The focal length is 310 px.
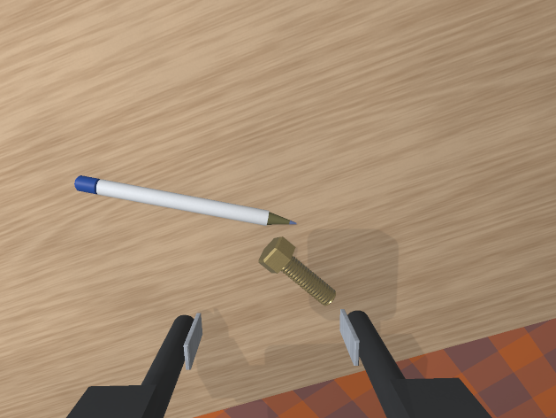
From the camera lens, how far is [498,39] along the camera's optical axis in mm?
141

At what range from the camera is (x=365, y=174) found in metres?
0.15

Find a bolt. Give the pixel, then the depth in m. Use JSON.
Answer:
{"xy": [285, 261], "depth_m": 0.145}

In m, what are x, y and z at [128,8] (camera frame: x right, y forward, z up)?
(-0.063, 0.132, 0.085)

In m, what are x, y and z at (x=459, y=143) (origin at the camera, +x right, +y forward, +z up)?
(0.084, 0.151, 0.030)

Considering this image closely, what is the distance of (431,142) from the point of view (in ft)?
0.49

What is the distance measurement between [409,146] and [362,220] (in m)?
0.04

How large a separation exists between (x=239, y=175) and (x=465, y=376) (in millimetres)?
173

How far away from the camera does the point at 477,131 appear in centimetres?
15.0

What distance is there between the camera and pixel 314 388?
18.2 cm

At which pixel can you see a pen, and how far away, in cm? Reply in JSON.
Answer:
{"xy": [178, 201], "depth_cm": 14.5}

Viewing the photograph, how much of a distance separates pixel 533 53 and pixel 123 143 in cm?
18.7

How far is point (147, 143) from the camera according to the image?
0.14m

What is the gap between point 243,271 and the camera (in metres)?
0.16

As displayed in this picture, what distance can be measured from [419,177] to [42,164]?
18.1cm

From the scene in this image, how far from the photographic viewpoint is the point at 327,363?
0.584 feet
